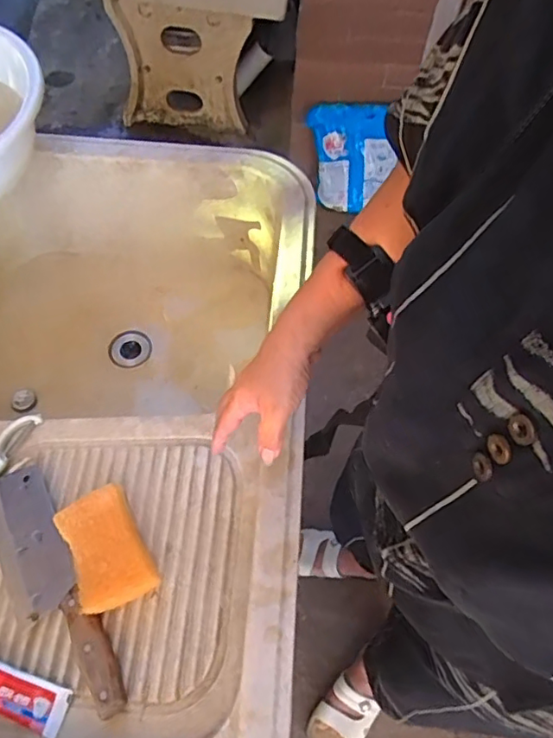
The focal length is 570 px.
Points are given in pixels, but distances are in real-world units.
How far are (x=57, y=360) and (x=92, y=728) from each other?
0.529m

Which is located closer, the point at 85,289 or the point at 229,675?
the point at 229,675

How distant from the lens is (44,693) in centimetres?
53.6

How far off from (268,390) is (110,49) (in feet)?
7.592

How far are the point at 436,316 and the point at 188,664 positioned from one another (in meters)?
0.412

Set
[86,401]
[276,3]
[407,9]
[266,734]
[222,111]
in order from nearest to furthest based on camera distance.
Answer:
1. [266,734]
2. [86,401]
3. [407,9]
4. [276,3]
5. [222,111]

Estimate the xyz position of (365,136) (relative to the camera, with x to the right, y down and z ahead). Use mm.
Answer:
(249, -655, 1593)

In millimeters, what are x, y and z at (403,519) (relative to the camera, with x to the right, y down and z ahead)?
(74, 89, 333)

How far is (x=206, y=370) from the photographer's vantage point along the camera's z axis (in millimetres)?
878

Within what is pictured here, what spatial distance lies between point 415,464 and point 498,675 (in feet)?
0.473

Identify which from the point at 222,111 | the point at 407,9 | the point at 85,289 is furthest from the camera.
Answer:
the point at 222,111

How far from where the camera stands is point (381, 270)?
1.500ft

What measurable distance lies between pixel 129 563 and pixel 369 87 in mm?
1389

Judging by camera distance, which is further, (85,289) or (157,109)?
(157,109)

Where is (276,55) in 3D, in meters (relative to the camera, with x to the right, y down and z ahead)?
(0.002, -1.090, 1.969)

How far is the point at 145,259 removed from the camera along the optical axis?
0.957 meters

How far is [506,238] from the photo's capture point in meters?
0.256

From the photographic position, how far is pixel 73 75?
2.106 meters

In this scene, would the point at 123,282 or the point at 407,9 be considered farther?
the point at 407,9

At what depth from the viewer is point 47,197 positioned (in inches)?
34.65

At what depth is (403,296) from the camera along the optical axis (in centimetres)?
31.1

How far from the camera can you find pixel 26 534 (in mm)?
608

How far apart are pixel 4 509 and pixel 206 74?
158.5cm
